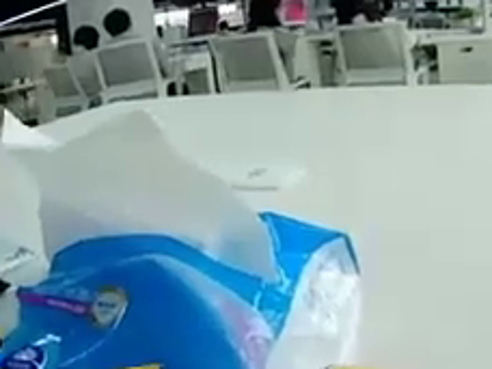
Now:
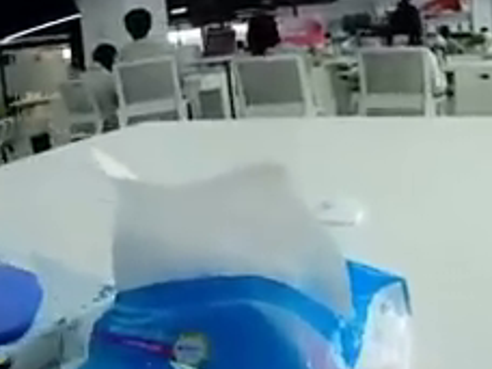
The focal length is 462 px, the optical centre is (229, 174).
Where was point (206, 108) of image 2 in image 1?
[192, 87]
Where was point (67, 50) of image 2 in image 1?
[54, 36]
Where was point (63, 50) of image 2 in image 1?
[51, 36]
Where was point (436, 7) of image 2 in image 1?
out of view
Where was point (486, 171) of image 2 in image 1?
[437, 135]
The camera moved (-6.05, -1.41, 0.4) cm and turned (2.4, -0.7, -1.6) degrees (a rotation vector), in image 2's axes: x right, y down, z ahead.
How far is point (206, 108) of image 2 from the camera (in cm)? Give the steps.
Same point in image 1: (192, 87)
Lens distortion: small
With the camera's turn undone = (192, 87) rotated by (-2.4, 0.7, 1.6) degrees = (200, 106)
Parallax in x = 200 - 206 = -6 px, too small to triangulate
Depth: about 348.3 cm
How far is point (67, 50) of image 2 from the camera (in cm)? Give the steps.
Same point in image 1: (54, 36)
Lens distortion: too large to triangulate
Depth: about 501.7 cm
